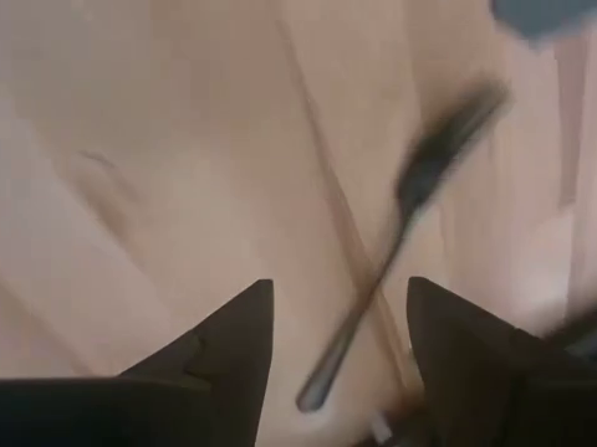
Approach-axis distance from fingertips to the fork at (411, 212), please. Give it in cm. 9.5
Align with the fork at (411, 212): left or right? right
